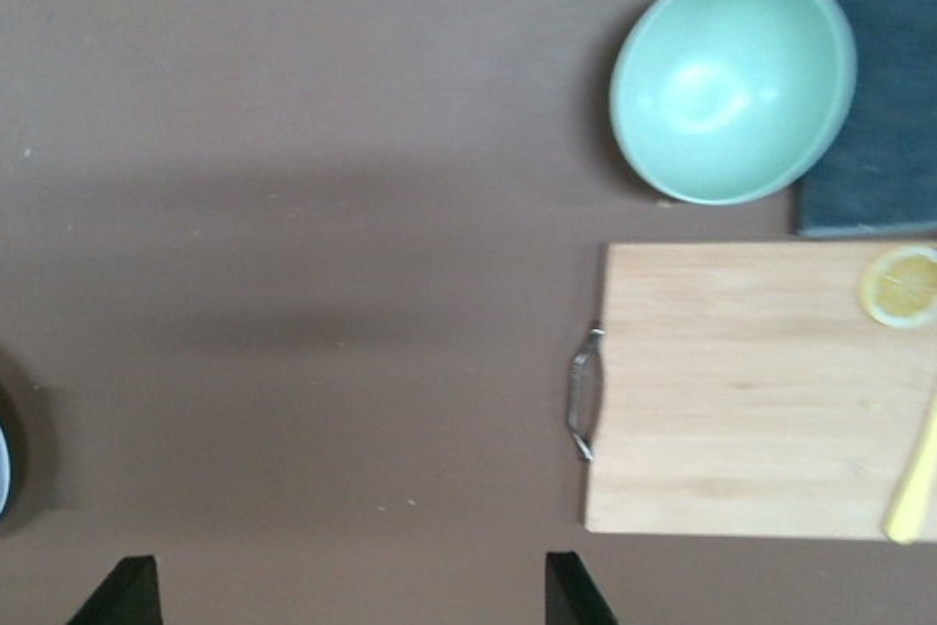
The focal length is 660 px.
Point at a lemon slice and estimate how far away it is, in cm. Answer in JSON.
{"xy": [897, 292], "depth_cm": 45.3}
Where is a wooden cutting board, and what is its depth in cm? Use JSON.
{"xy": [764, 408], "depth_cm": 49.0}
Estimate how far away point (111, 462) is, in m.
0.559
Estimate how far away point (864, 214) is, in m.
0.446
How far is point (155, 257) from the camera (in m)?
0.497
